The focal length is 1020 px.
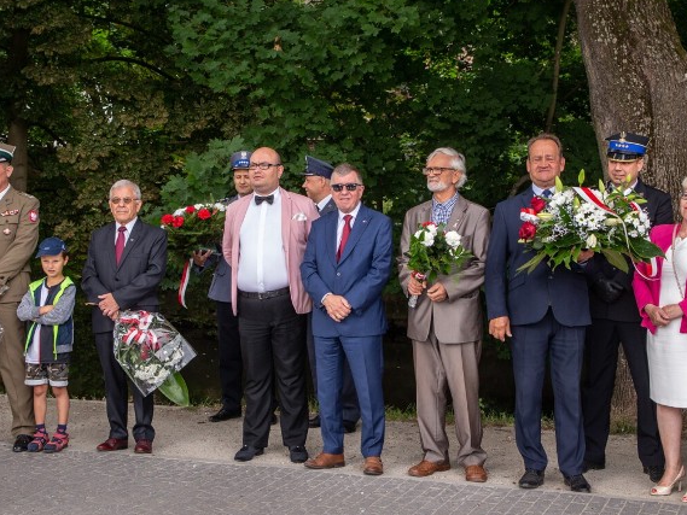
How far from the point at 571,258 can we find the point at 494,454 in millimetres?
2330

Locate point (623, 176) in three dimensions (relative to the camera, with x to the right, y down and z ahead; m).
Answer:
(1.97, -0.57, 7.14)

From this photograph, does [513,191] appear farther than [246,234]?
Yes

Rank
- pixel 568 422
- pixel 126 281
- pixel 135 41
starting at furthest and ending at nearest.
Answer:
pixel 135 41 > pixel 126 281 > pixel 568 422

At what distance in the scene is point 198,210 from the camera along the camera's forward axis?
8959mm

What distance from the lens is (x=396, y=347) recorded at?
1989cm

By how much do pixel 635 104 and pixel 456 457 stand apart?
3.91 m

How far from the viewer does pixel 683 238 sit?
6.72 metres

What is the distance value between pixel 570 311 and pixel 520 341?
427mm

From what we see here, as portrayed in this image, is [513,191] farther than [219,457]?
Yes

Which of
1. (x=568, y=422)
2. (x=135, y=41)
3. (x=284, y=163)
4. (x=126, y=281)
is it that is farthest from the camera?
(x=135, y=41)

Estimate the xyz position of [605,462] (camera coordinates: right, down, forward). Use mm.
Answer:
(1952, 1528, 7635)

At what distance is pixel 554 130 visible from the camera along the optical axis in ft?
43.2

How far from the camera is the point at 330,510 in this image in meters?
6.49

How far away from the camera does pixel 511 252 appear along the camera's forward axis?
7222mm

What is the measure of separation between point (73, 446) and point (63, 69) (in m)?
7.88

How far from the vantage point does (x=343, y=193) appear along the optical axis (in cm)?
763

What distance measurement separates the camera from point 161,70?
15.8 metres

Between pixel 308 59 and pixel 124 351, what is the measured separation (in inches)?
154

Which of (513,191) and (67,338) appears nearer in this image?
(67,338)

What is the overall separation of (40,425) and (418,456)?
315cm

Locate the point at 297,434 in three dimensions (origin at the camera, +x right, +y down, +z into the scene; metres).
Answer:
(-0.36, 1.40, 8.04)

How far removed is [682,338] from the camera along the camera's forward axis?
21.7 ft
